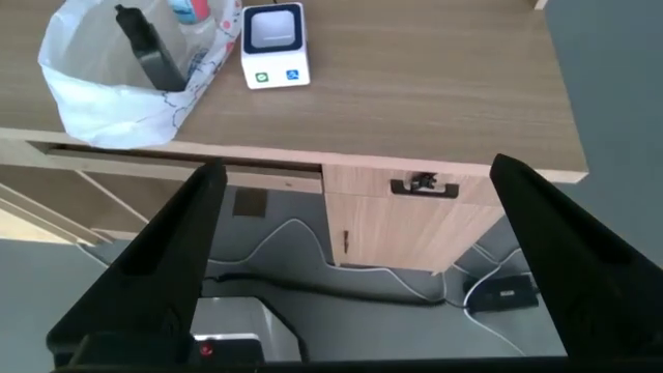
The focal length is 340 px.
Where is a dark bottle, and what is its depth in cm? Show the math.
Pixel: (150, 52)
Endpoints: (135, 56), (162, 40)
Size in pixels = sqrt((162 - 135)^2 + (56 - 40)^2) = 31 px
Physical size: about 4.2 cm
Distance from the camera = focal length * physical size / size in pixels = 340 * 4.2 / 31 = 46.1 cm
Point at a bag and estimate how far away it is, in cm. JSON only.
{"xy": [118, 114], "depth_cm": 43.4}
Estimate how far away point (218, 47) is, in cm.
51.9
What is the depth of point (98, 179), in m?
0.756
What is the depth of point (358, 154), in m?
0.472
